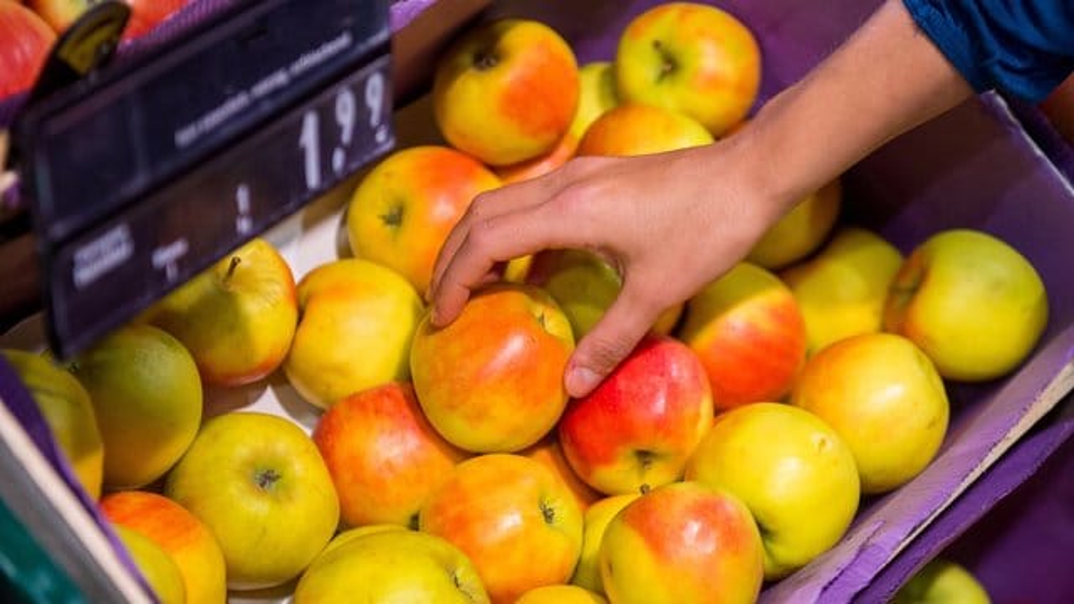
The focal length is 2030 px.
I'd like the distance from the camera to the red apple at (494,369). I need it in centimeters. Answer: Roughly 85.7 centimeters.
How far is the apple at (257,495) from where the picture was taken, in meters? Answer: It's roughly 0.841 meters from the lens.
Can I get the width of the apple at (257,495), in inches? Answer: 2.9 inches, roughly.
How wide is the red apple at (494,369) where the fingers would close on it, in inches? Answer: Roughly 3.0 inches.
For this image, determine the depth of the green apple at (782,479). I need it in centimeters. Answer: Depth: 87.5 centimeters.
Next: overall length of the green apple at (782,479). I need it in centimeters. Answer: I make the green apple at (782,479) about 7.4 centimeters.
